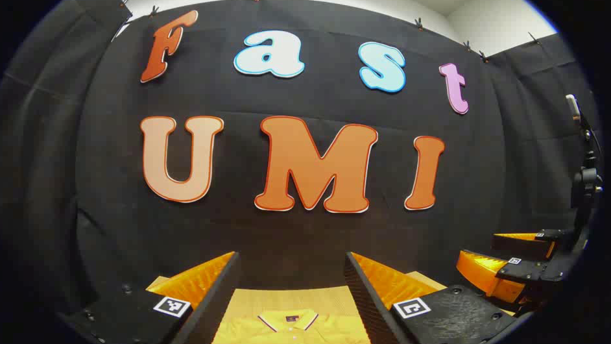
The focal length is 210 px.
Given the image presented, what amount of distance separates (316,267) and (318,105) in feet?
2.14

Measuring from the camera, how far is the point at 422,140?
710 mm

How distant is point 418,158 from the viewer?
708 millimetres

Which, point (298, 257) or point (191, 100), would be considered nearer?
point (191, 100)

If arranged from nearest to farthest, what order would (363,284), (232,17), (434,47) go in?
(363,284) → (232,17) → (434,47)

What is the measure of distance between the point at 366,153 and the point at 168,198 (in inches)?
27.78

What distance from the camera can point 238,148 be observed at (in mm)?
631

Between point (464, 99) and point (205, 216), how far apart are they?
4.063 feet

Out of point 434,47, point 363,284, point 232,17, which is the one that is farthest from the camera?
point 434,47

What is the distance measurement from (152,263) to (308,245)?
2.151ft

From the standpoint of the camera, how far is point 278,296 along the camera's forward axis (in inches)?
24.88

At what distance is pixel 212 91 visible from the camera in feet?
1.95

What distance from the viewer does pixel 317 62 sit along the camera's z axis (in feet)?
2.08

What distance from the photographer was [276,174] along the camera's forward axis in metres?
0.65

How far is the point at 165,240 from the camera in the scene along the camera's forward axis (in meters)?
0.62

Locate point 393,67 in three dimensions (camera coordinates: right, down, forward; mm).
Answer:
(347, -451, 658)

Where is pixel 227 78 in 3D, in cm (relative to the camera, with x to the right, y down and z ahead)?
(-25.6, -35.4, 59.5)

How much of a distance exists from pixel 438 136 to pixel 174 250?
1.16 metres

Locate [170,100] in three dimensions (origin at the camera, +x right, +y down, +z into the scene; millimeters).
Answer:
(-469, -283, 573)

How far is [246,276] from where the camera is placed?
677 mm

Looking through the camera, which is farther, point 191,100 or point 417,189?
point 417,189

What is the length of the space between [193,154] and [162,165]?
132mm
